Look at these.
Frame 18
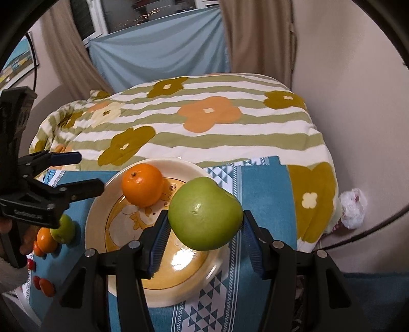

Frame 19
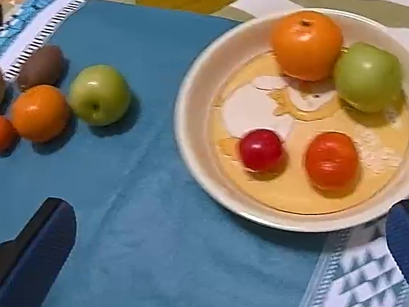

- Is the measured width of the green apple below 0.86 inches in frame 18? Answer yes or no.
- no
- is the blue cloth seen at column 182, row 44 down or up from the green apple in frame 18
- up
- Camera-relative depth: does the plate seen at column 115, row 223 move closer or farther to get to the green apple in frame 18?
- closer
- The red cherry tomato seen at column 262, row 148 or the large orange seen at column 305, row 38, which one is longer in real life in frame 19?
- the large orange
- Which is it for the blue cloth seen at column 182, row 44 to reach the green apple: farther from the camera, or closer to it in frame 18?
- closer
